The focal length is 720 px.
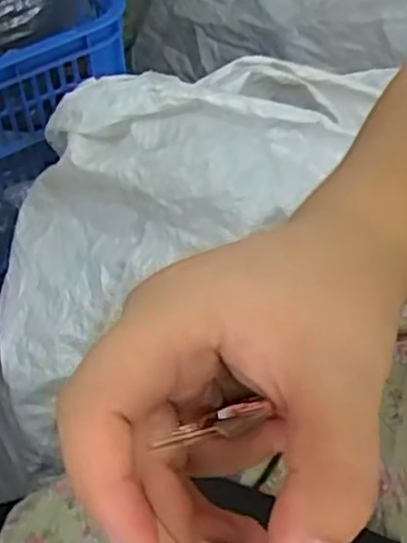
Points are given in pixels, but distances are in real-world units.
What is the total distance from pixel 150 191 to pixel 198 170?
0.041 meters

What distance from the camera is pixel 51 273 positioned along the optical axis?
2.004 ft

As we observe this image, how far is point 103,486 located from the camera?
173 mm

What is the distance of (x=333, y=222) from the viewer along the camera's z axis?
238 mm

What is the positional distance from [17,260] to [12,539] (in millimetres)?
237

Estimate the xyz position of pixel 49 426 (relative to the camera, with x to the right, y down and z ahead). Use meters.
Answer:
(-0.134, 0.134, 0.618)

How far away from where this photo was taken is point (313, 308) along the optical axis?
199 mm

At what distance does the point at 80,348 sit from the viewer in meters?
0.596

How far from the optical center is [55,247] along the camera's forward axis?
619mm

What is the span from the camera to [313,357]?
19.5 centimetres

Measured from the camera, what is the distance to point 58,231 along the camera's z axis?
62.2 cm

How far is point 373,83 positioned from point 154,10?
0.457 metres

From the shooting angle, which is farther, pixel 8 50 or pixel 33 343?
pixel 8 50

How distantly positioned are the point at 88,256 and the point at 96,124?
4.42 inches

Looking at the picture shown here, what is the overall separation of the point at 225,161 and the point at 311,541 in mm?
403

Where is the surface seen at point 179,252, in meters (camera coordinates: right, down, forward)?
(-0.020, -0.016, 0.576)

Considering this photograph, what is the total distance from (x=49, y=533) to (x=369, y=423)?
1.112ft

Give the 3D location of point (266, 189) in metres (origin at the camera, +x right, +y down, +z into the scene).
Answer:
(0.046, -0.062, 0.539)

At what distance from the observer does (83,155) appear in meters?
0.579

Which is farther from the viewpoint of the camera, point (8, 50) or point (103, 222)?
point (8, 50)

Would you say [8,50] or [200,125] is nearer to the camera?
[200,125]
